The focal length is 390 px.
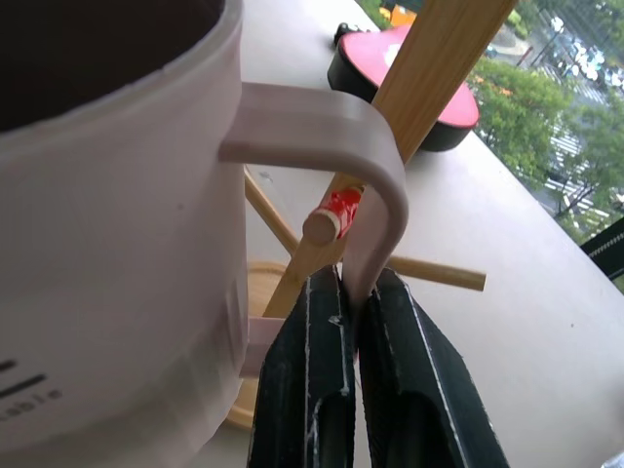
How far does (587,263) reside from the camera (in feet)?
1.520

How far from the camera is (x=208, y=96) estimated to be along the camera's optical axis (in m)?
0.059

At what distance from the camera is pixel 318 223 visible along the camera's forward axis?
0.442ft

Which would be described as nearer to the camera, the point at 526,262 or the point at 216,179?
the point at 216,179

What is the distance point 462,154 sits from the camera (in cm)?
52.5

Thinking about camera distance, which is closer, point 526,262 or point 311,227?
point 311,227

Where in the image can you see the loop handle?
[343, 157]

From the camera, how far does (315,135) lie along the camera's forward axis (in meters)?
0.063

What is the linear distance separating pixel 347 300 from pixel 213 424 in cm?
7.1

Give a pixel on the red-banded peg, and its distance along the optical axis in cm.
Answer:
(331, 218), 13.3 cm

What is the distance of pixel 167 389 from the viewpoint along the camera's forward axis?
0.088 meters

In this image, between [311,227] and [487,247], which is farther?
[487,247]

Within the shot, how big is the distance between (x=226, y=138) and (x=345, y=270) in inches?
1.49

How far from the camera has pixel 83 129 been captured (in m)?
0.048

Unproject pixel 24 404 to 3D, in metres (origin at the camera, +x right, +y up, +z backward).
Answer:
(-0.049, -0.029, -0.066)

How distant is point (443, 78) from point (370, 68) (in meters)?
0.323

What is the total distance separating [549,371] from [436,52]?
0.339 metres

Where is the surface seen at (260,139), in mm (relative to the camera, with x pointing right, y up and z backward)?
(-7, 15, -62)

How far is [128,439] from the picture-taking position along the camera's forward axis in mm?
89
